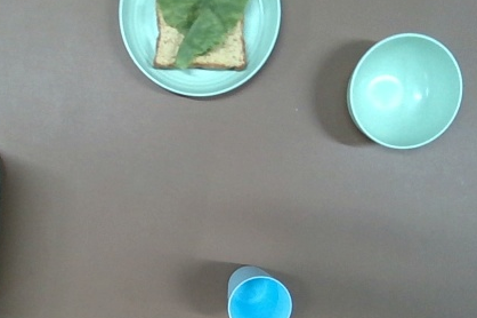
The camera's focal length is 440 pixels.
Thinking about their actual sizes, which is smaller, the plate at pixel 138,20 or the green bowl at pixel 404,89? green bowl
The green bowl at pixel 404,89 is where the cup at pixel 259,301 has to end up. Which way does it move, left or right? right
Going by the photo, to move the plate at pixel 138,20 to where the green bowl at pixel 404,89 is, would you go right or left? right
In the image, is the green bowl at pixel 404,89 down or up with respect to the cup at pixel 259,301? up
